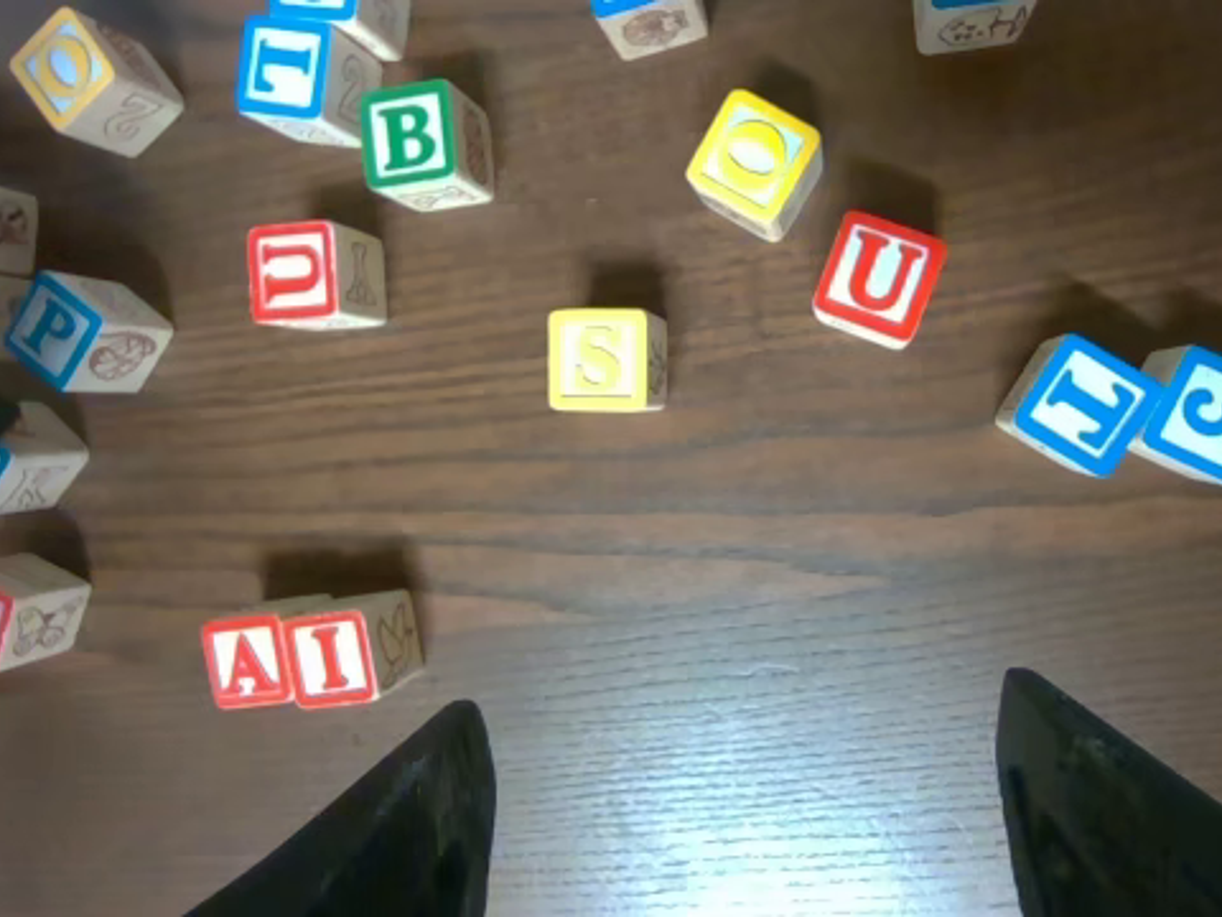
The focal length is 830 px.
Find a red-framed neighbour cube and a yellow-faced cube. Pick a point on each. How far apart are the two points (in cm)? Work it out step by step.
Red-framed neighbour cube: at (877, 284), depth ≈ 23.3 cm
Yellow-faced cube: at (607, 342), depth ≈ 24.6 cm
Gap across the image ≈ 7.9 cm
Depth gap = 24.6 − 23.3 = 1.3 cm
Distance = √(gap across the image² + depth gap²) = √(7.9² + 1.3²) = 8.0 cm
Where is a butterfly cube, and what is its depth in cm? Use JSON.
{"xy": [11, 602], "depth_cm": 28.1}
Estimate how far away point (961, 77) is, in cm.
25.6
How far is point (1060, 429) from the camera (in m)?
0.227
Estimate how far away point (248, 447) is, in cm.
29.8
